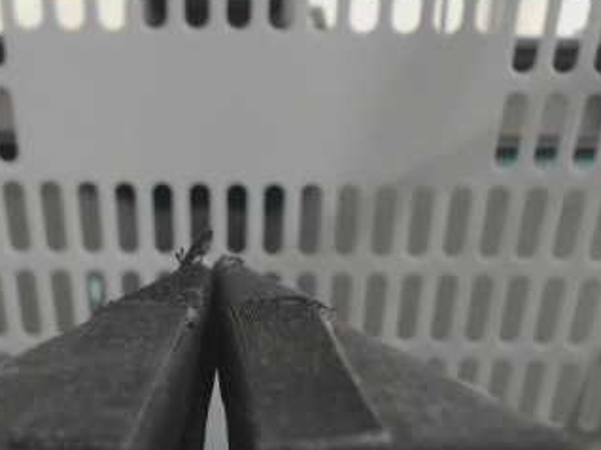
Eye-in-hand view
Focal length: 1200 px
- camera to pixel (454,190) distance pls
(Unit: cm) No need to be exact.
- 52 cm.
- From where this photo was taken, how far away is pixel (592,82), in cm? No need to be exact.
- 49 cm.
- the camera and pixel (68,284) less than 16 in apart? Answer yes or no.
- No.
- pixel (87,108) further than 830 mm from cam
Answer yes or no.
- No.
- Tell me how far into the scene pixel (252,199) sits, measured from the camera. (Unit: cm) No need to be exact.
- 51 cm.
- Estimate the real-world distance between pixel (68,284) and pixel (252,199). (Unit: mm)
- 92 mm.
